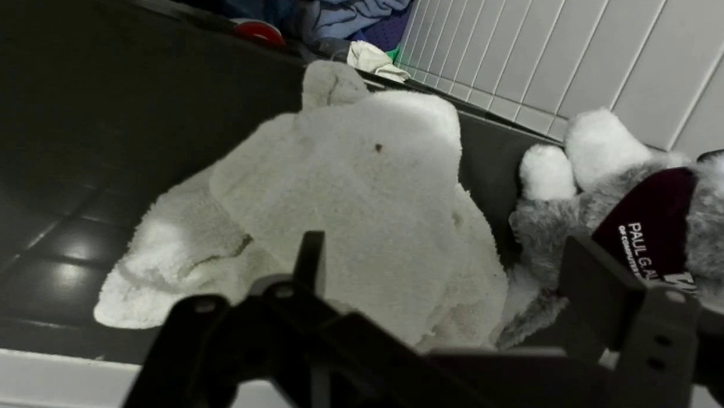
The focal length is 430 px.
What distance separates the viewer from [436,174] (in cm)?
19.3

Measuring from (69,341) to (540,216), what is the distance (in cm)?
29.1

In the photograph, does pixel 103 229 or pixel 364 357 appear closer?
pixel 364 357

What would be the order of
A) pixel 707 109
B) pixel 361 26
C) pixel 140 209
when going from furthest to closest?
pixel 361 26
pixel 707 109
pixel 140 209

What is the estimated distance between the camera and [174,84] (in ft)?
0.722

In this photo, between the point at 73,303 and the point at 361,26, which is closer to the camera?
the point at 73,303

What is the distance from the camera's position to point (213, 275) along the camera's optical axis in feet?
0.732

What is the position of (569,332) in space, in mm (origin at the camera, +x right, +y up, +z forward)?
(162, -100, 337)

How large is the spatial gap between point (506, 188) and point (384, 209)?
12.8 cm

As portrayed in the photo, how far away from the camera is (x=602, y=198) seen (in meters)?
0.228

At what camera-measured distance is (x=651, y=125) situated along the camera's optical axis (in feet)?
1.147

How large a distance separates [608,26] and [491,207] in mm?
263

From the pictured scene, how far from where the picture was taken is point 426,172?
0.191 metres

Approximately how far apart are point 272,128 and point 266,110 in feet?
0.165

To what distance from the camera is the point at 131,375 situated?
0.265 metres

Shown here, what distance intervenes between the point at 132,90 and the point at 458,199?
0.583ft

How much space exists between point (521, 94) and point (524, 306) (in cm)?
35.4

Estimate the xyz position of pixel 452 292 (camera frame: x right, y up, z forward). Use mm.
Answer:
(49, -48, 231)

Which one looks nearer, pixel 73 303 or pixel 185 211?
pixel 185 211

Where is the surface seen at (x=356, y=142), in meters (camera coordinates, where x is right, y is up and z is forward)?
(-0.002, 0.026, 0.186)

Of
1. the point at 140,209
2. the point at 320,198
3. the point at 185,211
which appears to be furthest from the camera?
the point at 140,209

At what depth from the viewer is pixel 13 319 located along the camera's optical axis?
0.821 ft

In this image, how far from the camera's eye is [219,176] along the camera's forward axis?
167 mm
